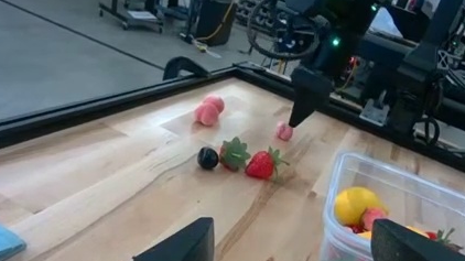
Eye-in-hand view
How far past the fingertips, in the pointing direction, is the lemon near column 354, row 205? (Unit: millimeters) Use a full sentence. To be level with the lemon near column 354, row 205, the gripper must still advance 255mm.
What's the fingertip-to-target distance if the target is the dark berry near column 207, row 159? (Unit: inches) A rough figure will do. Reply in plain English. Straight-line range from the fingertips to the dark berry near column 207, row 159: 13in.
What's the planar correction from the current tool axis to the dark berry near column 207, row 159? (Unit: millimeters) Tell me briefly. Shift 77mm to the left and 78mm down.
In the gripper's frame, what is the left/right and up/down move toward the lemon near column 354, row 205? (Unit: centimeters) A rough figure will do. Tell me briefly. The gripper should go 9cm to the right and 11cm down.
